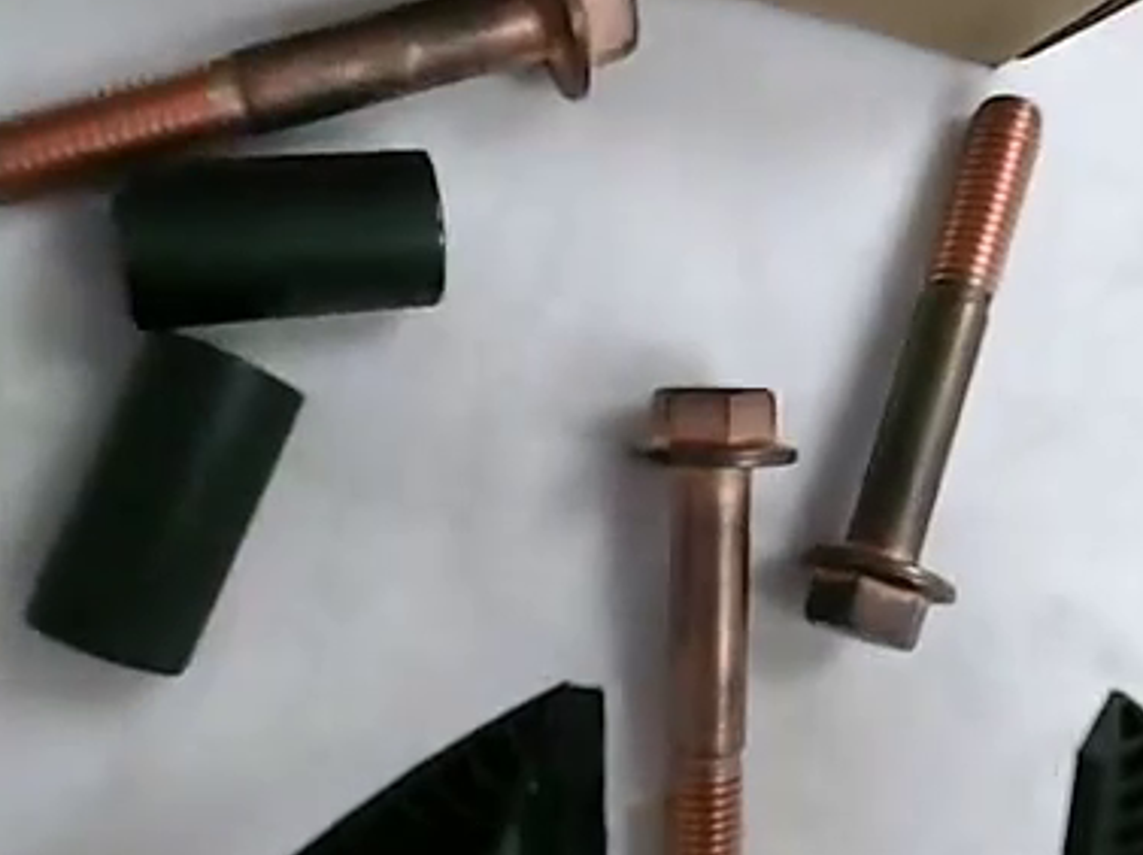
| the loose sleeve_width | 18 millimeters. |
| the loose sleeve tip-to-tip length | 35 millimeters. |
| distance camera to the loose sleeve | 155 millimeters. |
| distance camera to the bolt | 176 millimeters. |
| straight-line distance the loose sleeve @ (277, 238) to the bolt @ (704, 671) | 74 millimeters. |
